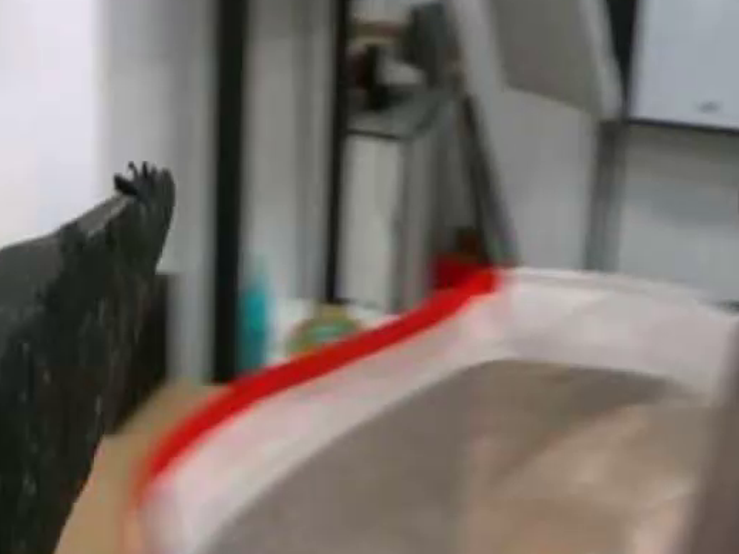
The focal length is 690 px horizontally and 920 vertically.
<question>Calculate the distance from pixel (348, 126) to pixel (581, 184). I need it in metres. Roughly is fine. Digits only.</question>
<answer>1.6</answer>
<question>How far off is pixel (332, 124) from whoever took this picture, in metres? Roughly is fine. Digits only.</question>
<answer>1.4</answer>
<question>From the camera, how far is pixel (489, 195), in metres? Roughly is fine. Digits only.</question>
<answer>2.8</answer>
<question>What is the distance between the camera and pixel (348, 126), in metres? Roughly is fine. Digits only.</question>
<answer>1.4</answer>
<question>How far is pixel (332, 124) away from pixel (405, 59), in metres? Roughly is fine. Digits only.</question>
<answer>1.1</answer>
